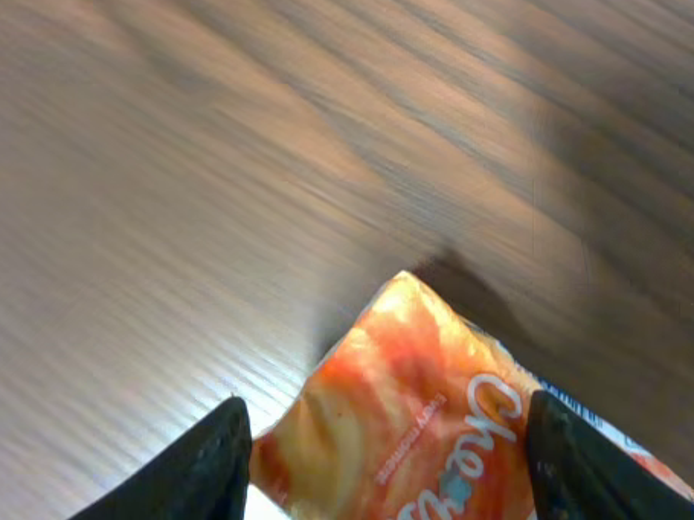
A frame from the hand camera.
Can you tell me whether pixel (319, 237) or the snack packet seen at (417, 429) is closer to the camera?
A: pixel (319, 237)
B: the snack packet seen at (417, 429)
B
Determine the distance from the snack packet seen at (417, 429) to pixel (319, 237).
A: 10.7 centimeters
B: 5.9 centimeters
B
Which is the far one, pixel (247, 464) or pixel (84, 31)?
A: pixel (84, 31)
B: pixel (247, 464)
A
how far away is pixel (231, 23) from the camera in this shot
A: 28.2 centimeters
B: 14.8 centimeters
B
Camera distance of pixel (229, 246)?
A: 6.3 centimeters
B: 3.0 centimeters
C: 13.5 centimeters
D: 1.4 centimeters
C
what is distance of pixel (61, 394) to the camera
A: 7.1 centimeters
B: 13.4 centimeters
C: 25.0 centimeters
D: 3.8 centimeters
B
From the camera, how far is pixel (112, 99)?
A: 7.3 centimeters
B: 14.9 centimeters
B
